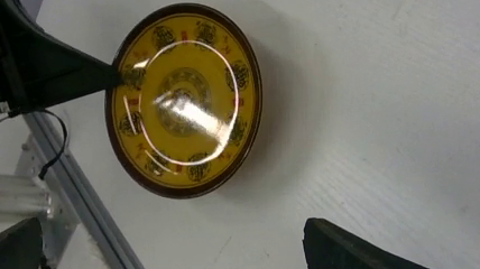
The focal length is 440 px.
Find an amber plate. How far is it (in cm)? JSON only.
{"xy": [184, 111], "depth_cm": 34.7}
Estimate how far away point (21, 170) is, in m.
0.65
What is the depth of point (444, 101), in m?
0.26
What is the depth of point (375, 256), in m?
0.10
